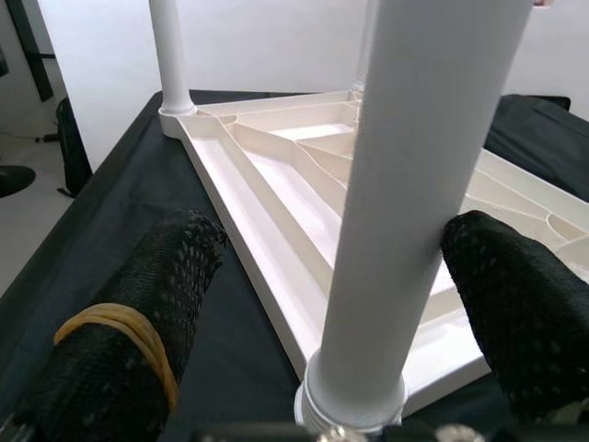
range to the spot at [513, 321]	7 cm.
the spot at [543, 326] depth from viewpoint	6 cm.
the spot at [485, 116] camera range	9 cm.
